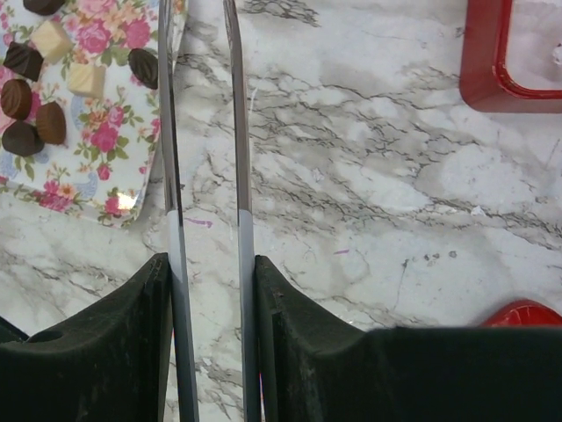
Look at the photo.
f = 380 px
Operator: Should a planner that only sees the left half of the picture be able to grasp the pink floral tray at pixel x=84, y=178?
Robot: Yes
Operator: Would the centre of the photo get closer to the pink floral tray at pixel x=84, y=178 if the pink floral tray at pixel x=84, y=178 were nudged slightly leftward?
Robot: No
